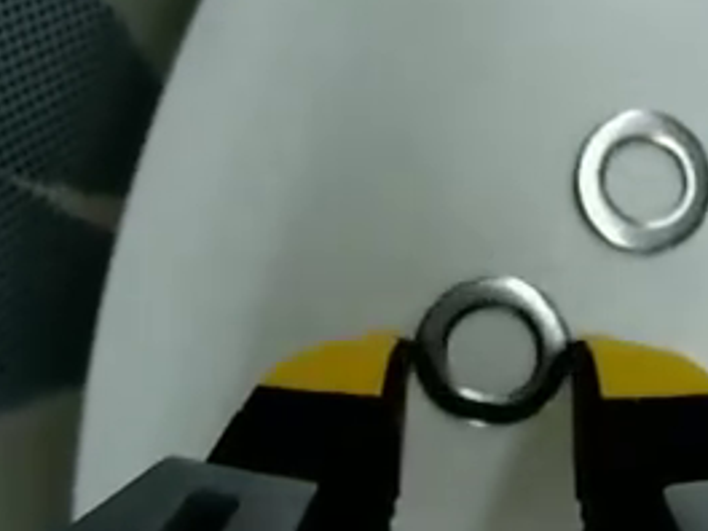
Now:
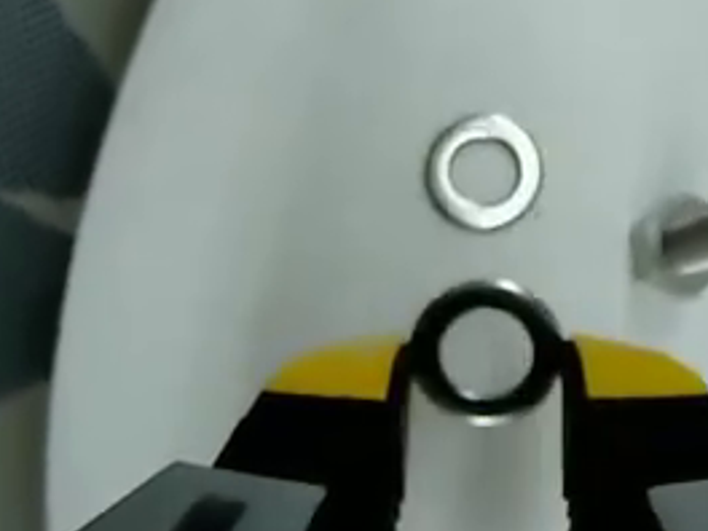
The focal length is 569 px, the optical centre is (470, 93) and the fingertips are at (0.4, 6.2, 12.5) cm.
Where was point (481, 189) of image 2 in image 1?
[641, 202]
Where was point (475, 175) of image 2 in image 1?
[634, 186]
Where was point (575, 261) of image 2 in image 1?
out of view
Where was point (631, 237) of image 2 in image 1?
out of view
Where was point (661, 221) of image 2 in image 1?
out of view
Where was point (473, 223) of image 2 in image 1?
[624, 240]
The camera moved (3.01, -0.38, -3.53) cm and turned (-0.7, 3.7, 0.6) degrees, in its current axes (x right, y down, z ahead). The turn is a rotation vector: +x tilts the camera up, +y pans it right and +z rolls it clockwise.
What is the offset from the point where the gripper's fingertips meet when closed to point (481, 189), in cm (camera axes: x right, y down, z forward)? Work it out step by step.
In image 1: (641, 202)
Lens distortion: small
With the camera's turn undone = (641, 202) rotated by (0.7, -3.7, -0.6) degrees = (602, 191)
Shift in x = 602 − 481 = 121 px
Pixels from centre = 602 − 470 = 132 px
Depth = (focal length × move right − pixels from centre × move ahead) ÷ shift = (569 × 3.01 − 132 × (-3.53)) ÷ 121 = (1712.69 − (-465.96)) ÷ 121 = 2178.65 ÷ 121 = 18.0 cm
Right of the camera = (x − centre x) × depth ÷ focal length = (481 − 470) × 18.0 ÷ 569 = 0.3 cm
Down from the camera = (y − centre y) × depth ÷ focal length = (189 − 93) × 18.0 ÷ 569 = 3.0 cm
From the fingertips = (right, down, depth) − fingertips = (0.3, 3.0, 18.0) − (0.4, 6.2, 12.5) = (-0.1, -3.2, 5.5) cm
Would closing now pinch that exact spot? no
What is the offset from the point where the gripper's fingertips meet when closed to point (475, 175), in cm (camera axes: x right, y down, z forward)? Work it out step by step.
In image 1: (634, 186)
Lens distortion: small
With the camera's turn undone = (634, 186) rotated by (0.7, -3.7, -0.6) degrees = (596, 176)
Shift in x = 596 − 475 = 121 px
Pixels from centre = 596 − 470 = 126 px
Depth = (focal length × move right − pixels from centre × move ahead) ÷ shift = (569 × 3.01 − 126 × (-3.53)) ÷ 121 = (1712.69 − (-444.78)) ÷ 121 = 2157.47 ÷ 121 = 17.8 cm
Right of the camera = (x − centre x) × depth ÷ focal length = (475 − 470) × 17.8 ÷ 569 = 0.2 cm
Down from the camera = (y − centre y) × depth ÷ focal length = (175 − 93) × 17.8 ÷ 569 = 2.6 cm
From the fingertips = (right, down, depth) − fingertips = (0.2, 2.6, 17.8) − (0.4, 6.2, 12.5) = (-0.2, -3.6, 5.3) cm
Would closing now pinch that exact spot? no
